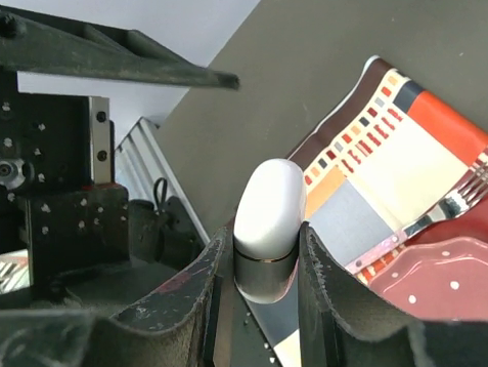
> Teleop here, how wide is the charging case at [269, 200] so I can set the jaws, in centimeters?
The physical width of the charging case at [269, 200] comes out to 2.2 cm.
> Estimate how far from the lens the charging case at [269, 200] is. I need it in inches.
Relative to the camera, the charging case at [269, 200] sits at a depth of 5.3 in.
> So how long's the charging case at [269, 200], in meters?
The maximum extent of the charging case at [269, 200] is roughly 0.052 m.
